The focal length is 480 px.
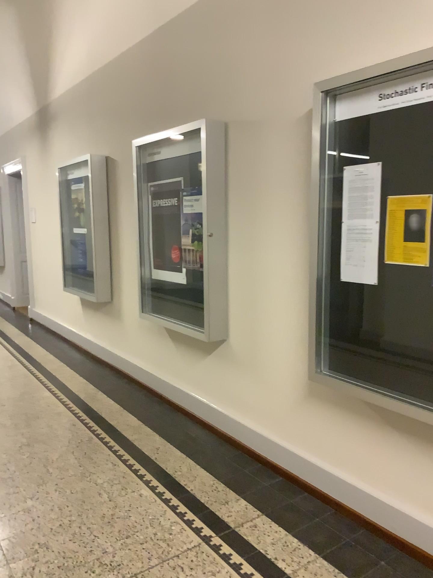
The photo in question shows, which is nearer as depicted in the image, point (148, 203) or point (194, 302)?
point (194, 302)

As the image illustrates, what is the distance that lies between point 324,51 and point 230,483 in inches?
95.5

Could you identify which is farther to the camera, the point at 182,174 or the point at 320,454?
the point at 182,174

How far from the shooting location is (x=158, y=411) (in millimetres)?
3949

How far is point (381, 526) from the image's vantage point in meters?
2.37

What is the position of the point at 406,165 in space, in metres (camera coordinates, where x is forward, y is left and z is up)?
(2.04, -0.81, 0.50)

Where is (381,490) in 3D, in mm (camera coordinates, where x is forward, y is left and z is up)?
(2373, -817, -1021)

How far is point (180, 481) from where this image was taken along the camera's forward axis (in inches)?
113

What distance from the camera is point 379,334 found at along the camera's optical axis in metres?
2.24

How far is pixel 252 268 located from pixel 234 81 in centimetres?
120

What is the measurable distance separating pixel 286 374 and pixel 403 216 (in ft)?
4.04

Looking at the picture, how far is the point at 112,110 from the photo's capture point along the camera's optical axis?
15.1 ft

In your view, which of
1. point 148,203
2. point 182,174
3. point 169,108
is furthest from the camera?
point 148,203

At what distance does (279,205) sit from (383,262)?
0.81 meters

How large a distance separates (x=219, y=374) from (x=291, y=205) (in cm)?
140

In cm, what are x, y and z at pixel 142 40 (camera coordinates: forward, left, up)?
(411, 63, 206)

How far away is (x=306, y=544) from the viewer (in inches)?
91.2

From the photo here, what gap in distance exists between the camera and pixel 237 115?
10.1 ft

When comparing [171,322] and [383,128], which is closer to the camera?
[383,128]

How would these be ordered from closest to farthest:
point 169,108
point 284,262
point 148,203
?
point 284,262, point 169,108, point 148,203

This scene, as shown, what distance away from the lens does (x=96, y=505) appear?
2637 millimetres

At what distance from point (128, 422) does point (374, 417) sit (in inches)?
79.2

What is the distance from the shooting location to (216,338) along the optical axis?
11.3 feet
